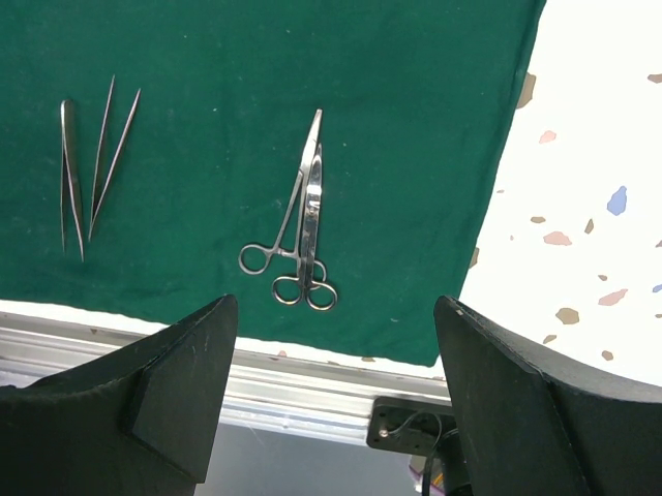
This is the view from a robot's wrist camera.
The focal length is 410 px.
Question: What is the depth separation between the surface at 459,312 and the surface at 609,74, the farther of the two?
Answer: 11.1 centimeters

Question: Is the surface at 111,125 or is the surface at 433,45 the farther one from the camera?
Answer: the surface at 111,125

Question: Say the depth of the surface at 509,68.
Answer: 23.4 centimeters

